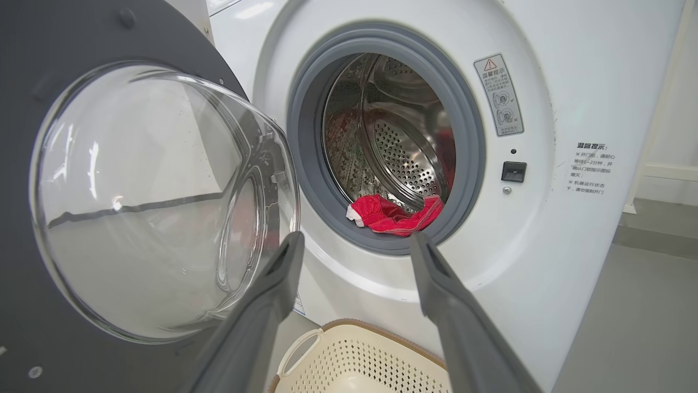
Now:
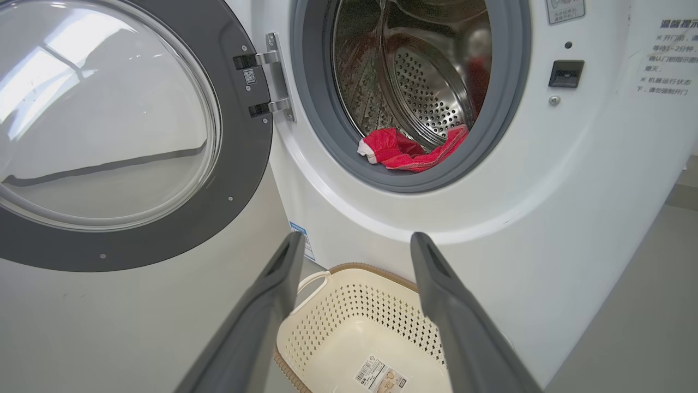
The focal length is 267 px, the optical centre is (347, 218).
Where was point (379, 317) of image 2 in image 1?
[371, 373]
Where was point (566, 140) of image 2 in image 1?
[520, 220]
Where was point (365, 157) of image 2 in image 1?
[353, 221]
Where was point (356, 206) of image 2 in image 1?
[346, 265]
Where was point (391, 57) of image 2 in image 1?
[371, 127]
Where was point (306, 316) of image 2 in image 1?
[300, 376]
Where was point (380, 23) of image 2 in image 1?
[361, 99]
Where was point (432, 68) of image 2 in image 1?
[406, 137]
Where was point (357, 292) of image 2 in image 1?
[349, 348]
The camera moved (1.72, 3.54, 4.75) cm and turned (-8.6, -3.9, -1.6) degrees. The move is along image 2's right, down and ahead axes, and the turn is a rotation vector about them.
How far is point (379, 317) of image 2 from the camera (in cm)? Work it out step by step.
Match in image 1: (371, 373)
Lens distortion: small
With the camera's turn undone = (371, 373) rotated by (8.6, 3.9, 1.6) degrees = (384, 325)
Shift in y = 325 − 317 = 8 px, too small to triangulate
Depth ≈ 55.6 cm
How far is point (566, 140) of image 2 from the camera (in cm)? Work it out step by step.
Match in image 1: (520, 220)
Lens distortion: too large to triangulate
Depth ≈ 24.0 cm
